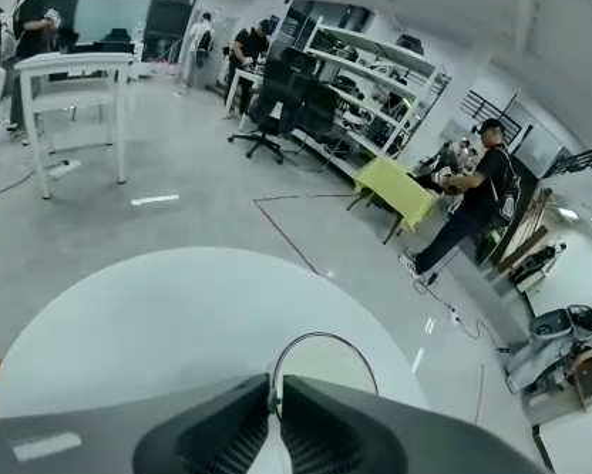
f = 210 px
How much greater is the camera distance to pixel column 316, row 172 than to pixel column 181, row 227? 170 cm
How much greater is the camera distance to pixel column 352, row 151 than to pixel column 182, row 228? 227 cm
How much greater is the camera distance to pixel column 329, row 140 than to pixel column 218, row 211? 132 cm
Not the pixel distance, the real one: how far is pixel column 218, row 211 from pixel column 181, row 227? 32 cm
i need the depth for pixel column 372, row 224 252 cm
